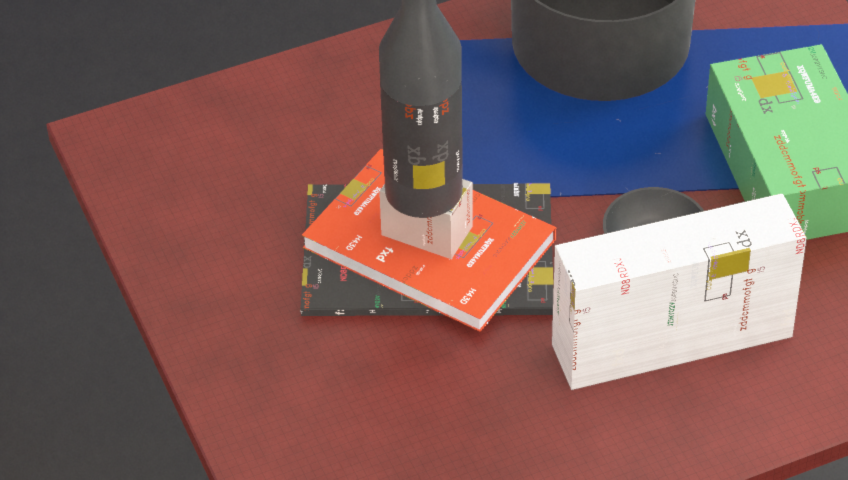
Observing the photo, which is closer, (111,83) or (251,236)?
(251,236)

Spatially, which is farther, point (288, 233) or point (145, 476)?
point (145, 476)

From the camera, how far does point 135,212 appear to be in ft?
8.135

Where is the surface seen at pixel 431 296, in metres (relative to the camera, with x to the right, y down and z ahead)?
(0.007, 0.055, 2.354)

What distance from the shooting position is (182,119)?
2571 mm

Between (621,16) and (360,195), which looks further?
(621,16)

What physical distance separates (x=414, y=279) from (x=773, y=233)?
357mm

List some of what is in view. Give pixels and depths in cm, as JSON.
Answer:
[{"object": "box", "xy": [676, 290], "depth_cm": 224.6}]

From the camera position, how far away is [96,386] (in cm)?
313.1

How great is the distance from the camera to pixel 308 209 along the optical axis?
8.075 ft

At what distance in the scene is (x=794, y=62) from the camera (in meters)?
2.503

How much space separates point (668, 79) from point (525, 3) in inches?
7.18

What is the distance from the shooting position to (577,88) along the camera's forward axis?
2.568m

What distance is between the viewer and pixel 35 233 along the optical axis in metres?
3.317

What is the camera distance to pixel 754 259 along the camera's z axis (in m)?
2.246

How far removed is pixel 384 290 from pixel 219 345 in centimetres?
17.1

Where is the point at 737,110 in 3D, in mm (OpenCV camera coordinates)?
(318, -131, 2456)

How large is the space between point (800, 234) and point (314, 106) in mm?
589
